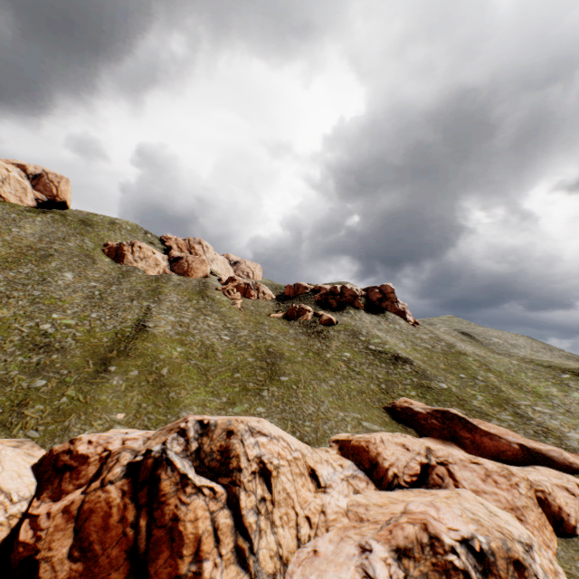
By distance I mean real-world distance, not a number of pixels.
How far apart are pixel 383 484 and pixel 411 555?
8.53 metres

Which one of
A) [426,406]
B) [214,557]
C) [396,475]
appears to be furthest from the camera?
[426,406]

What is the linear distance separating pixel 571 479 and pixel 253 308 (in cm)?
5322

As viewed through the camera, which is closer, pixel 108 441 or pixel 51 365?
pixel 108 441

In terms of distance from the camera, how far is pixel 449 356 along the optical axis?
173ft

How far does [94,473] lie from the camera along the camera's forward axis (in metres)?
17.9

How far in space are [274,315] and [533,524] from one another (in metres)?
48.4

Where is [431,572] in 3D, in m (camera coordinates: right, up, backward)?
(6.91, -13.71, -14.04)

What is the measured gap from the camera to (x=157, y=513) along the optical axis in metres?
15.7

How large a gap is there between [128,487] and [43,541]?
13.6 feet

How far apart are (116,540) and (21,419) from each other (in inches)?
722

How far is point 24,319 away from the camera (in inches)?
1594

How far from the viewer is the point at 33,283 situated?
48.5 metres

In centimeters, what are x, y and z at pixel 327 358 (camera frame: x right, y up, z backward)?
(621, -1118, -4678)

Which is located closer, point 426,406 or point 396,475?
point 396,475

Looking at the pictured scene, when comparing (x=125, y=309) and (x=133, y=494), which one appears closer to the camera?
(x=133, y=494)

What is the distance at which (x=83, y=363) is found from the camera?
34.5m

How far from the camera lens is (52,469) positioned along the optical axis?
61.0 feet

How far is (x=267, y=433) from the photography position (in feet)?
69.7

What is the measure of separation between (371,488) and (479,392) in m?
28.0

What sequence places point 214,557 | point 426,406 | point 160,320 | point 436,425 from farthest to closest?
point 160,320
point 426,406
point 436,425
point 214,557

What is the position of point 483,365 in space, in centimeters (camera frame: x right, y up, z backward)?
(3396, -1338, -5066)

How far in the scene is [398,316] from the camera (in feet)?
230
